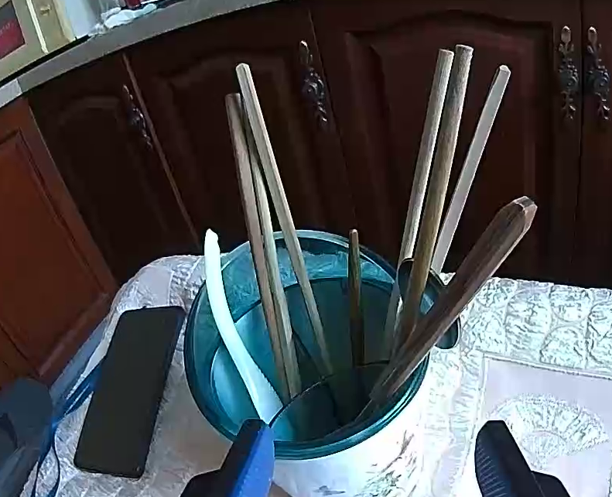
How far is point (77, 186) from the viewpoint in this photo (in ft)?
3.739

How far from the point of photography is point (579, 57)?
1.824 ft

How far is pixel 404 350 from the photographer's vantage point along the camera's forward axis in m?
0.182

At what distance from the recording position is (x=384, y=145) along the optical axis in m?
0.776

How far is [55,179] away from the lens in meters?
1.119

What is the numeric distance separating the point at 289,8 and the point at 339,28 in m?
0.086

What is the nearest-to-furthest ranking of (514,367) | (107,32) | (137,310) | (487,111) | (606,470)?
(487,111)
(606,470)
(514,367)
(137,310)
(107,32)

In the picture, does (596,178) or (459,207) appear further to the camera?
(596,178)

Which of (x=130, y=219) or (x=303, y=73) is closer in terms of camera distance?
(x=303, y=73)

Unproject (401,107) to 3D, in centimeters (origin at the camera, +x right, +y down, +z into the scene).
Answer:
(14.6, -22.5, 72.4)

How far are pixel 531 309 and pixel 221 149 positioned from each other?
2.403 feet

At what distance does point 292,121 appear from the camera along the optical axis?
32.03 inches

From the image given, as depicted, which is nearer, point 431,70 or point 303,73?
point 431,70

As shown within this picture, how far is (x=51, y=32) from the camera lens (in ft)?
3.581

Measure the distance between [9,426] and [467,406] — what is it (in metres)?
0.269

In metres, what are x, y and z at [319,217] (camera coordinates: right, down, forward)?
(0.026, -0.060, 0.922)

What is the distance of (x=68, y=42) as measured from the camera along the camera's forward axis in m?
1.103

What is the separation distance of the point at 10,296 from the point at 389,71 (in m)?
0.984

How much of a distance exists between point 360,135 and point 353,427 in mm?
647

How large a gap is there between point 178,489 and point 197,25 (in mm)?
729

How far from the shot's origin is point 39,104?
1.011 metres

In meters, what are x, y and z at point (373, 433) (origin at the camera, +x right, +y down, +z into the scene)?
(0.027, 0.077, 0.186)

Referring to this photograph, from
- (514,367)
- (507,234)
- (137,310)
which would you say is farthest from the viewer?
(137,310)
